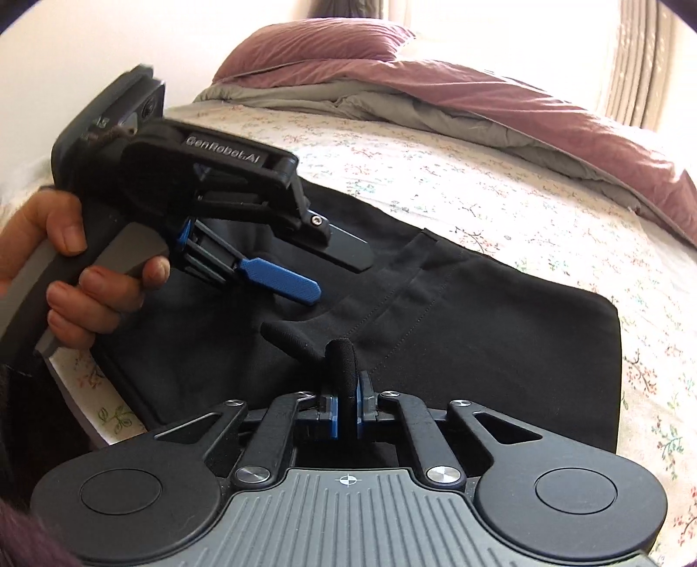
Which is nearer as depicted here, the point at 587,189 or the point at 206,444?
the point at 206,444

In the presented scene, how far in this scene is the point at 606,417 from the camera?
15.6 cm

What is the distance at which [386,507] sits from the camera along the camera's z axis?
4.9cm

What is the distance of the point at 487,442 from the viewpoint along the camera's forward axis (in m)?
0.065

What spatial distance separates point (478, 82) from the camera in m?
0.624

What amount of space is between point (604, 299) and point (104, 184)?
0.375 meters

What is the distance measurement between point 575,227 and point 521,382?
366 millimetres

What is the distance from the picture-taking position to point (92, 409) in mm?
137

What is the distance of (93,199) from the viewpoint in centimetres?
11.8

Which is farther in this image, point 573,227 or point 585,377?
point 573,227

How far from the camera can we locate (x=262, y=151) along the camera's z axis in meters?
0.116

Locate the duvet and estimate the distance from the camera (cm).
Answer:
[500,100], 60.8 cm

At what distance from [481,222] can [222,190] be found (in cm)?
30.6

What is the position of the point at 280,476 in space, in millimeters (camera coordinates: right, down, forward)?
(-14, 35, 58)

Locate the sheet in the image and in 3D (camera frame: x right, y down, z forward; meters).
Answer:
(500, 196), at (0.221, -0.156, 0.431)

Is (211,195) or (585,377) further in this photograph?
(585,377)

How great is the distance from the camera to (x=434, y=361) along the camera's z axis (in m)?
0.164

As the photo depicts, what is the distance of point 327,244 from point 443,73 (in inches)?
30.91

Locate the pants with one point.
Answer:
(478, 314)

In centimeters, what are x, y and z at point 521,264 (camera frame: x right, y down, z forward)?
(16.9, -3.8, 29.3)
